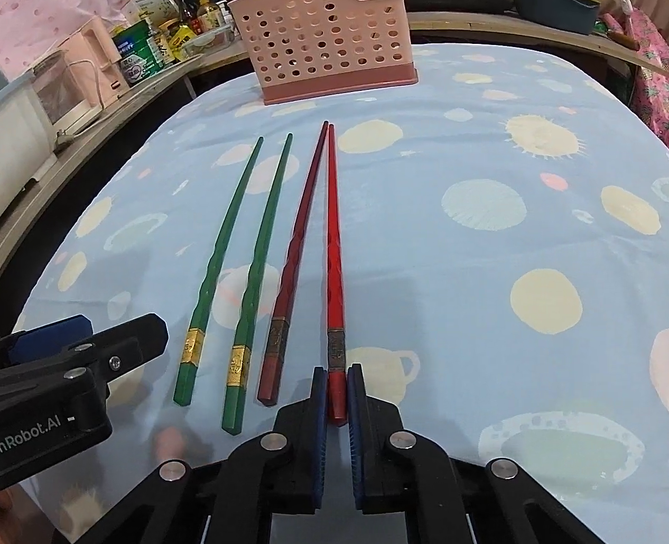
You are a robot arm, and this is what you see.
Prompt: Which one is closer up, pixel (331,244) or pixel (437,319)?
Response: pixel (437,319)

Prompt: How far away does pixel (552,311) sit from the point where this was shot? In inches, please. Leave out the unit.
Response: 4.7

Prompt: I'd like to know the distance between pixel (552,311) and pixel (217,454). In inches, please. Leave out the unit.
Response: 6.2

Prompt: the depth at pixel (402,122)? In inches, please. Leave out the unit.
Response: 9.7

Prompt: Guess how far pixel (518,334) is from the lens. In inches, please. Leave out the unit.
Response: 4.7

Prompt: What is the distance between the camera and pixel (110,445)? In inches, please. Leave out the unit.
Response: 5.0

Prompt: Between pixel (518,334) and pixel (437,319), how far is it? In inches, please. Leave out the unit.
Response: 1.4

